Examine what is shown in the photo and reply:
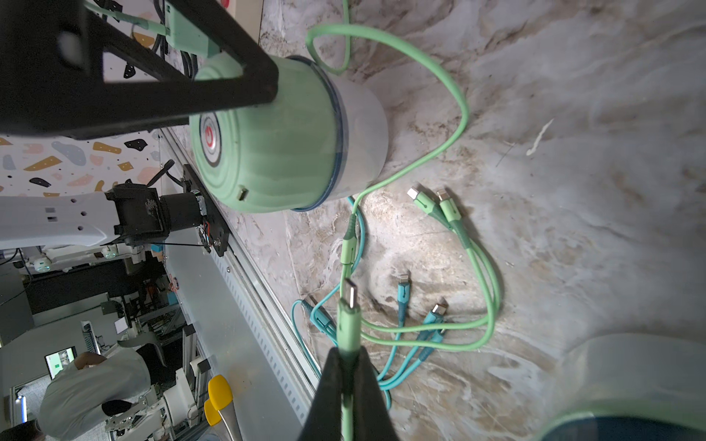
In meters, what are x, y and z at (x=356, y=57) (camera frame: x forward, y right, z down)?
(0.192, 0.006, -0.117)

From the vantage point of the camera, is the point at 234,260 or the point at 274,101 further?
the point at 234,260

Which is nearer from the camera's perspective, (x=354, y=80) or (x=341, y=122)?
(x=341, y=122)

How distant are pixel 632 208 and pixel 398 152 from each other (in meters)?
0.122

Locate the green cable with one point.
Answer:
(466, 110)

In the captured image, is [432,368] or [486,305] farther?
[432,368]

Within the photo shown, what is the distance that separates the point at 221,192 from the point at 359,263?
136 mm

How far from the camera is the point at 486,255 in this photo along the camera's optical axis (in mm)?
154

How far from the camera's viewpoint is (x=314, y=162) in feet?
0.425

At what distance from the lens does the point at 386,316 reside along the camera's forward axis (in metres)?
0.219

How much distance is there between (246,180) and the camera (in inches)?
4.56

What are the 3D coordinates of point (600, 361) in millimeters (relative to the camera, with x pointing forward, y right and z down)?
(110, 112, 59)

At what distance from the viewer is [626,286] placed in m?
0.115

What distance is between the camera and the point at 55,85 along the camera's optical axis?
0.058 meters

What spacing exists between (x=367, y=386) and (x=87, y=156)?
2.674 ft

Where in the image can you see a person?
(95, 381)

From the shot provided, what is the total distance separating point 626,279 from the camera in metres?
0.114

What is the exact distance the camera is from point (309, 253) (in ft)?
0.918

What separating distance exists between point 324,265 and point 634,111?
23.4 centimetres
